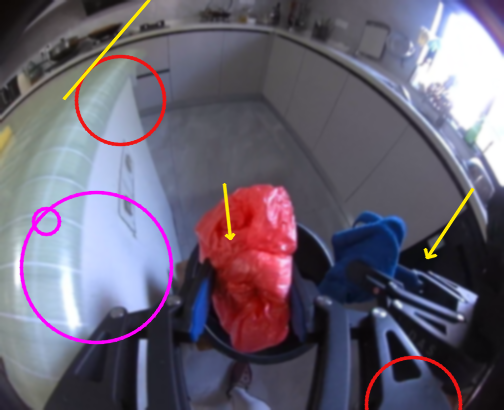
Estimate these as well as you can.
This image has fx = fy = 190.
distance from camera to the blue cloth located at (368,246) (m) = 0.124
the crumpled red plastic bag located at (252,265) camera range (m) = 0.087
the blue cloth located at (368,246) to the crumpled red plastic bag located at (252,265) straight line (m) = 0.099
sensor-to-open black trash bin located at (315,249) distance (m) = 0.308
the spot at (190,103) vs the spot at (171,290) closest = spot at (171,290)
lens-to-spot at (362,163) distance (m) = 0.871
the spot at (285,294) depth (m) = 0.086
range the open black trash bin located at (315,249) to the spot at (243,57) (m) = 1.663
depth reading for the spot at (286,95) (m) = 1.291
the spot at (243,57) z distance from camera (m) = 1.219
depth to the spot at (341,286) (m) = 0.131
